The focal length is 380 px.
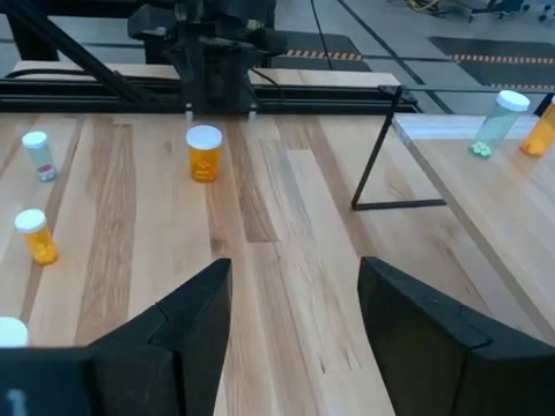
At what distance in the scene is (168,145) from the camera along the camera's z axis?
565 mm

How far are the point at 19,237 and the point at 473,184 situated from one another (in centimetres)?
47.7

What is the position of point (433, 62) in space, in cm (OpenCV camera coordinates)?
(126.2, -118.2, 310.4)

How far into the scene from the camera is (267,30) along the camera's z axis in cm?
45.0

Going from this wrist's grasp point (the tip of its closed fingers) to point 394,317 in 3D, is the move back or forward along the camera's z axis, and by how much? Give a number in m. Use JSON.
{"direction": "back", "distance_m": 0.027}

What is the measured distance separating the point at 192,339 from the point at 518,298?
0.282 metres

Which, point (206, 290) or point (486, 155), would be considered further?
point (486, 155)

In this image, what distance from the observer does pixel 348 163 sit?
0.596 metres

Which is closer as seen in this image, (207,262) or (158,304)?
(158,304)

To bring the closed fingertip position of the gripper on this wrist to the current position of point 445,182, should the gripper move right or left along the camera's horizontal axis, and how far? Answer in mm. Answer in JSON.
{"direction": "right", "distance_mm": 146}

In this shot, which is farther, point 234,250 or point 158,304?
point 234,250

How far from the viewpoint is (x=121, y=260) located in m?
0.408

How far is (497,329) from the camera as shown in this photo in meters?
0.066

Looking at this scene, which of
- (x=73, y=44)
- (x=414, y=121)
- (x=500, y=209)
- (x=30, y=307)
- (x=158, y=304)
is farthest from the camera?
(x=73, y=44)

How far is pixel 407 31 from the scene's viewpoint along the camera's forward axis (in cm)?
356.5

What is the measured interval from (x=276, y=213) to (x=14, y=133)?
0.405m

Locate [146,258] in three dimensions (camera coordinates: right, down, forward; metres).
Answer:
(-0.147, 0.056, 0.414)

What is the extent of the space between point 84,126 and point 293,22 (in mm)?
3164

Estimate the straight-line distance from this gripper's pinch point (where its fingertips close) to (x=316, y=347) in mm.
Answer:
289

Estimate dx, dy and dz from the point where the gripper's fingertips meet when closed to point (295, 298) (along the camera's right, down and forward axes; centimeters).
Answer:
(1.3, 7.9, 29.7)

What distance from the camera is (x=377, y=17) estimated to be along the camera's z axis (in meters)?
3.725

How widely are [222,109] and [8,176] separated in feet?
1.059

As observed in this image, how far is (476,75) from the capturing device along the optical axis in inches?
120.23

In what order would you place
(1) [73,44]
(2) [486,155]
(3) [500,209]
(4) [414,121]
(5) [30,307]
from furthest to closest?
(1) [73,44], (4) [414,121], (2) [486,155], (5) [30,307], (3) [500,209]

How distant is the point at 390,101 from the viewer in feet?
2.402

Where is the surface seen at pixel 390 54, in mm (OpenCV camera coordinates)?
(925, -1264, 3135)

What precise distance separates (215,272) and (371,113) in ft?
2.229
